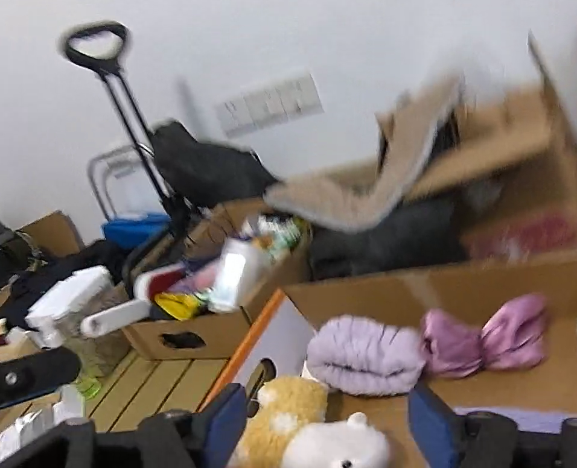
How far away from the viewer does the surface at x=58, y=117 sit in inches?
The depth is 48.9 in.
How far is the surface at x=155, y=388 located from the surface at x=261, y=12 in inches?
It comes to 31.3 in.
Identify whichever of the surface at x=261, y=12 and the surface at x=470, y=164 lies farther from the camera.
Probably the surface at x=261, y=12.
Along the camera's depth axis, how much farther is the surface at x=535, y=201 than the surface at x=506, y=316 in inches?
The surface at x=535, y=201 is farther by 6.8 in.
Give me the depth of the surface at x=155, y=388. In inches, please.
Somewhere near 20.6 in.
Give me the depth of the surface at x=10, y=96. In inches, please.
It's about 49.9 in away.
